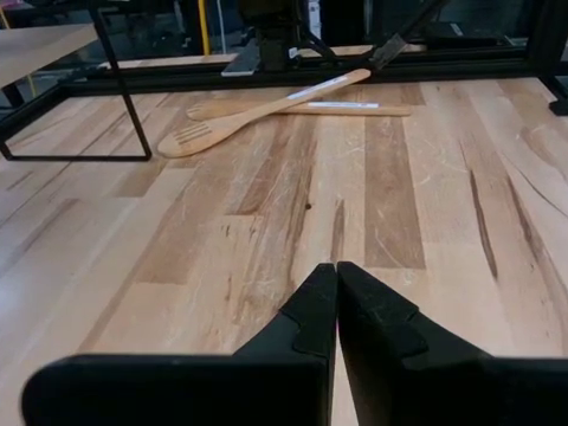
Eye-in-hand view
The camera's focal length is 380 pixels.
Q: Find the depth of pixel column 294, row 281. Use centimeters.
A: About 28.1 cm
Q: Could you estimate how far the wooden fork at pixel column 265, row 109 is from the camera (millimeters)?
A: About 493 mm
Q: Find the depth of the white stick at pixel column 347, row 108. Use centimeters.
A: About 48.4 cm
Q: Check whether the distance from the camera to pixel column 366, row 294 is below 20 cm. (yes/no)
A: Yes
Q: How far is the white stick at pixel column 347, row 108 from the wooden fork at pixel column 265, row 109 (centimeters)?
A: About 10.4 cm
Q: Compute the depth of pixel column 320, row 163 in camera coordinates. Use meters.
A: About 0.405 m
